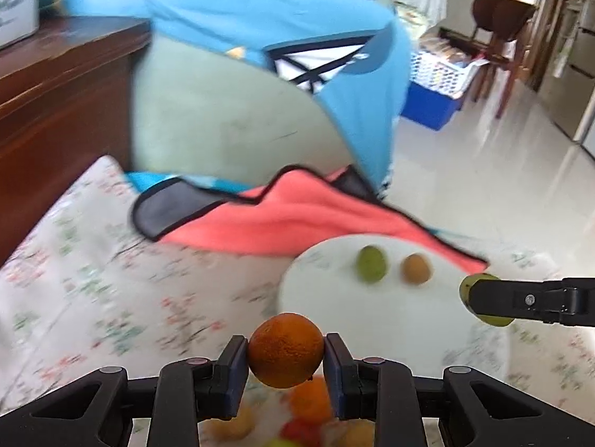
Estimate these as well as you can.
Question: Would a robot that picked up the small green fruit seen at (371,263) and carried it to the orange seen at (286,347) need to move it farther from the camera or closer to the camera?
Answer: closer

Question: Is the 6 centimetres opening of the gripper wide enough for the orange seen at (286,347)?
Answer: yep

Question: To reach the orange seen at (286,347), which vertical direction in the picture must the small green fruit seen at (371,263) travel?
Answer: down

